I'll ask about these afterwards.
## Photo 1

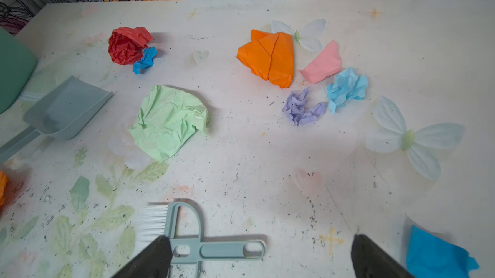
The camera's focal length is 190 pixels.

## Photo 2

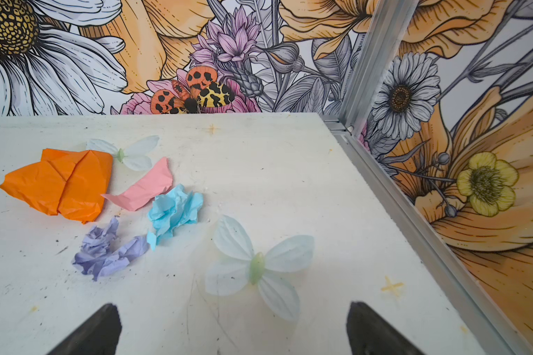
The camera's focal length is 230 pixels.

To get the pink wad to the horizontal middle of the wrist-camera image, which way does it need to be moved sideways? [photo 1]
left

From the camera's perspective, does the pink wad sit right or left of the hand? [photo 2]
left

